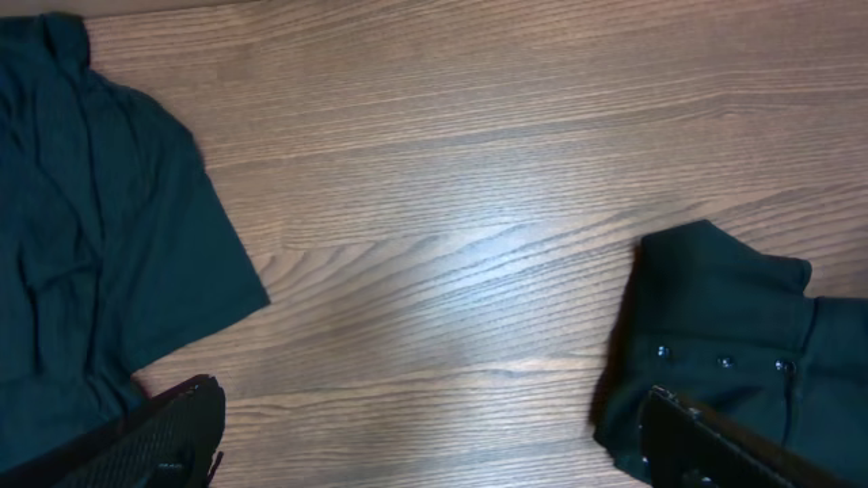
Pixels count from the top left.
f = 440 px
Would the gripper still be short of the fabric at x=128, y=273 after advancing 0.37 m in the direction it points?
no
